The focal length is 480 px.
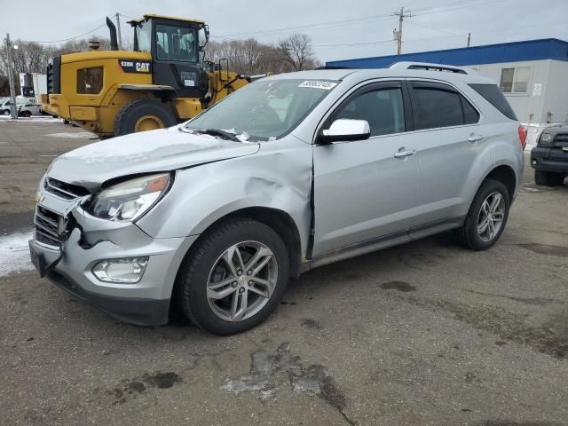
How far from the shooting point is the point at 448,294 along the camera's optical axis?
404cm

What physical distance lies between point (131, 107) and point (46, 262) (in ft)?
27.9

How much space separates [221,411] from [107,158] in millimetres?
1771

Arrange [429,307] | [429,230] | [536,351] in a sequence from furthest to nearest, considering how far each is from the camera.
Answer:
1. [429,230]
2. [429,307]
3. [536,351]

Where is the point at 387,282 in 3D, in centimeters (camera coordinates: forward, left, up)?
(425, -91, -61)

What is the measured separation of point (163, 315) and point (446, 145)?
2.93 metres

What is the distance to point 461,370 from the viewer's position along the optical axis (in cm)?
292

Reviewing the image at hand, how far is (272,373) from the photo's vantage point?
2.86m

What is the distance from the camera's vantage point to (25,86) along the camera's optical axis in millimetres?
17266

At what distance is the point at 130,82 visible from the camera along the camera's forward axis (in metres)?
11.2

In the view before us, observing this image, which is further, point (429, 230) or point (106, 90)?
point (106, 90)

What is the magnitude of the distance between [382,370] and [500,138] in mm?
3146

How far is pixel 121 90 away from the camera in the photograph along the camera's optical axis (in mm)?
11133

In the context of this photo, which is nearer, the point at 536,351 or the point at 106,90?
the point at 536,351

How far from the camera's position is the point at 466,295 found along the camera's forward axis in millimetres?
4008

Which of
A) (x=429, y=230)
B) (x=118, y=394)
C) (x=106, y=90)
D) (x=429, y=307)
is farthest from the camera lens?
(x=106, y=90)

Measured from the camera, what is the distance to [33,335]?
322cm

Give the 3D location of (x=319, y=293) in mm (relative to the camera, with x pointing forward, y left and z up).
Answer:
(4016, -299, -667)

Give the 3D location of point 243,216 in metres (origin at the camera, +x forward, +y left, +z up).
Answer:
(3.22, 0.27, -0.03)

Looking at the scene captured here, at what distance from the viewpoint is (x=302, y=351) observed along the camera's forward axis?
310 centimetres

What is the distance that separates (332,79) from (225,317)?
2066 millimetres

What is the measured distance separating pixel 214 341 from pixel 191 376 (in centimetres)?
42

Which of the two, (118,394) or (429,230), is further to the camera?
(429,230)
